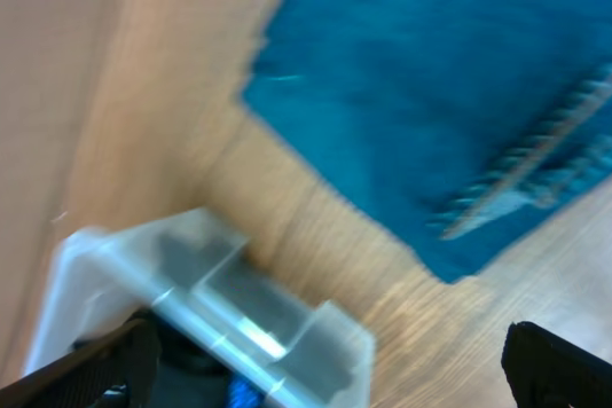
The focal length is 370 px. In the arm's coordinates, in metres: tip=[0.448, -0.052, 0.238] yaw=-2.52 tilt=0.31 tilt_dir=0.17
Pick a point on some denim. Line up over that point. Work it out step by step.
Denim: at (403, 86)
Going straight down, the gripper lands at: (403, 184)
Offset right in the image ≈ -0.004 m
Offset up in the image ≈ 0.065 m
Image right, in the arm's axes = (cos(yaw), sin(yaw)) = (cos(-2.52), sin(-2.52)) = (-0.813, -0.582)
Image up, in the arm's axes = (-sin(yaw), cos(yaw)) = (0.582, -0.813)
Move = offset right * image right + offset up * image up = -0.004 * (-0.813, -0.582) + 0.065 * (0.582, -0.813) = (0.041, -0.051) m
Target = tip + move = (0.448, -0.052) + (0.041, -0.051) = (0.489, -0.103) m
Distance to move = sqrt(0.041^2 + (-0.051)^2) = 0.065 m
Lined up to begin with (within 0.02 m)? 0.065 >= 0.02, so no
